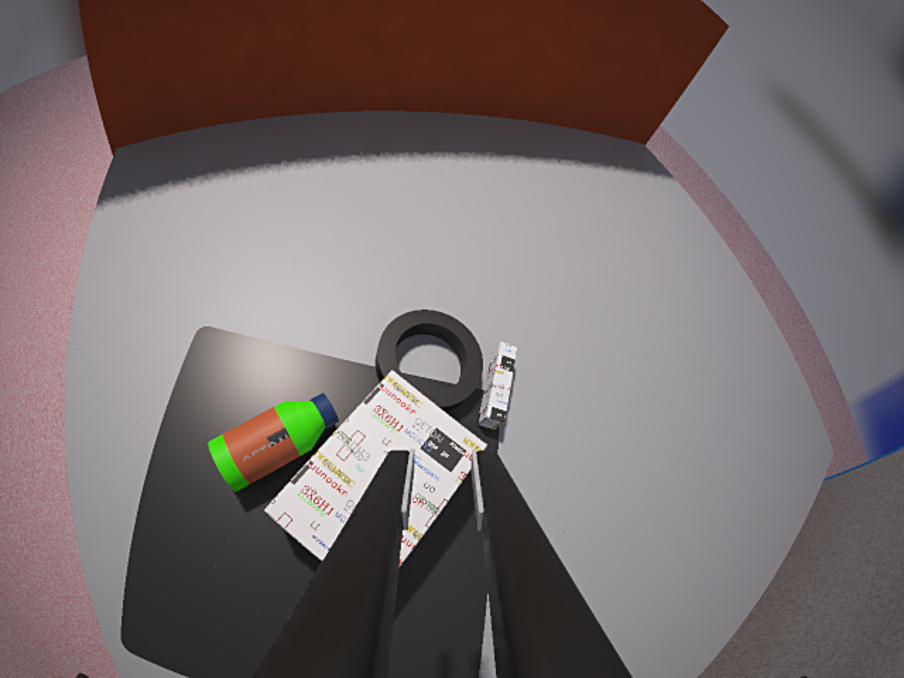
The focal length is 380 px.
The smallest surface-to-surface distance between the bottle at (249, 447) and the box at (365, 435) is 1.1 cm.
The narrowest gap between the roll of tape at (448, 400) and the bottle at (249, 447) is 6.0 cm.
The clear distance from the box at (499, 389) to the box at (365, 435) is 4.2 cm.
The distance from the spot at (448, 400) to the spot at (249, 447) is 19.0 cm.
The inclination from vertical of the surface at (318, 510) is 90 deg.
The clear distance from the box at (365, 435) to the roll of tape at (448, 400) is 0.5 cm.
